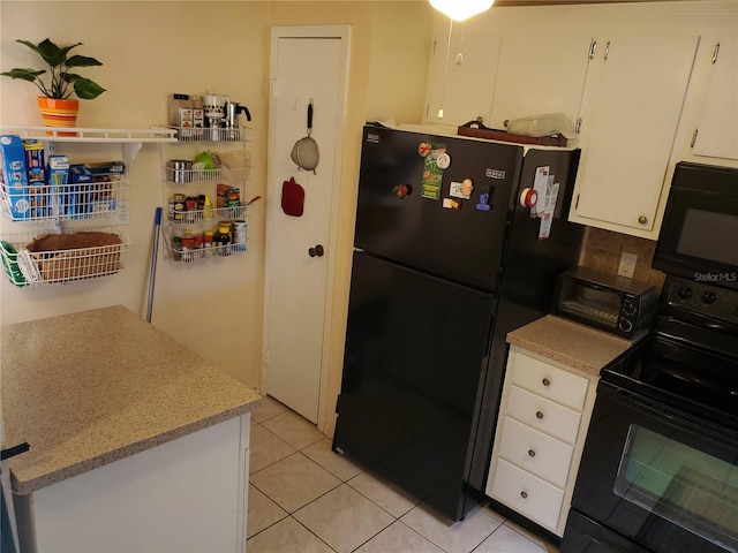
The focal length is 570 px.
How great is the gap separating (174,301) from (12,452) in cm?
189

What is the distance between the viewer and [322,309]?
2.96 m

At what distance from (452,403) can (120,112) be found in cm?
189

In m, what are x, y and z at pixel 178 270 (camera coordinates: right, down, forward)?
(-0.97, -0.03, 2.86)

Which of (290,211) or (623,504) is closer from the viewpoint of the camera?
(623,504)

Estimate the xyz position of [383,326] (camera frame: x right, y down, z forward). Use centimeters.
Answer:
(7, 23, 256)

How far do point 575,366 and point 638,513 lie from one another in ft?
1.82

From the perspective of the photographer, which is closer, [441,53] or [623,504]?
[623,504]

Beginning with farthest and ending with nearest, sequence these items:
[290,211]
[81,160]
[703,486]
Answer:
[290,211]
[81,160]
[703,486]

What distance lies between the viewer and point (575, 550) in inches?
87.7

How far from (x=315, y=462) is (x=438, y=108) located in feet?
6.05

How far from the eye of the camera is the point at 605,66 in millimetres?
2158

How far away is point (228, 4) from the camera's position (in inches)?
107

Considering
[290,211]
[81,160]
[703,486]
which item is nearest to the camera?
[703,486]

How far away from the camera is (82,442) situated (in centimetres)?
134

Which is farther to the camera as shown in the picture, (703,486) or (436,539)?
(436,539)

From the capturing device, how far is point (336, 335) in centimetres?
290

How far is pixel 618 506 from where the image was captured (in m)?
2.08

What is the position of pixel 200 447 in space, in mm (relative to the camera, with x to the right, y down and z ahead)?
(-464, 470, 1553)

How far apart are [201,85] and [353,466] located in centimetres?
201

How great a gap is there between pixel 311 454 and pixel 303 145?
158 cm

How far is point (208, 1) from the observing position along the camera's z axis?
263 centimetres

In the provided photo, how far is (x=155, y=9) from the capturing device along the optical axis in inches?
96.9
